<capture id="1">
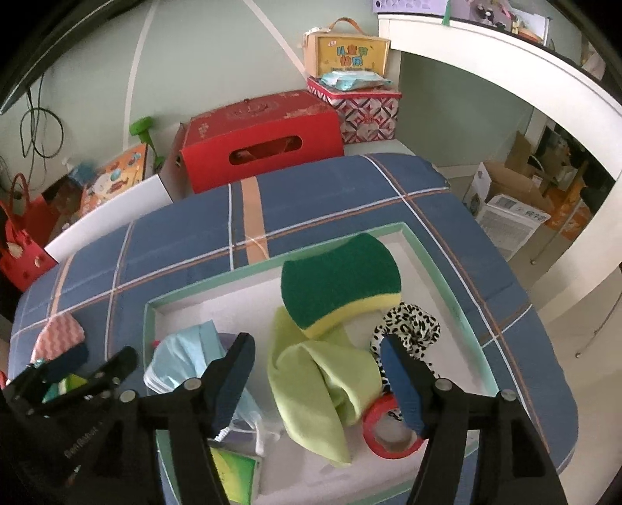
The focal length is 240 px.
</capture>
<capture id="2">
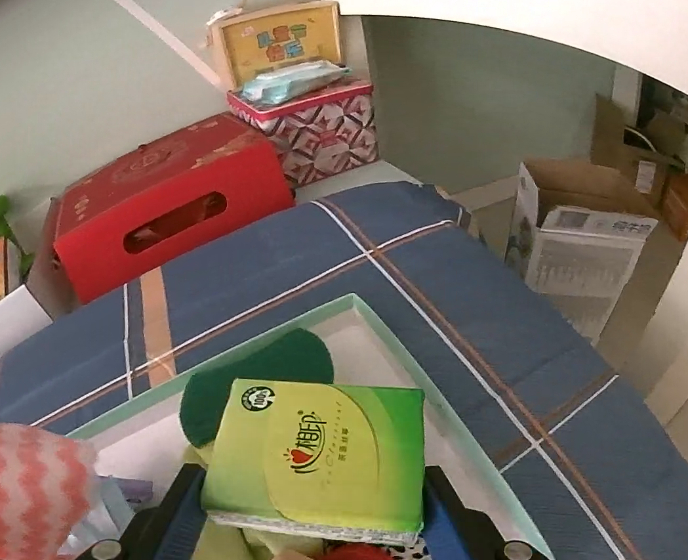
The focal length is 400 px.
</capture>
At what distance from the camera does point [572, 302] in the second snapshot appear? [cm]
60.0 cm

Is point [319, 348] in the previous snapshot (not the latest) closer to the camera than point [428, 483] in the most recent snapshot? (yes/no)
no

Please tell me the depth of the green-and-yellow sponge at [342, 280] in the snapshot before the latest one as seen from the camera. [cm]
18.9 cm

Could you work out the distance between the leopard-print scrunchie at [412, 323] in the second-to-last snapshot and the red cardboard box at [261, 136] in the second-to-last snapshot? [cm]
42.5 cm

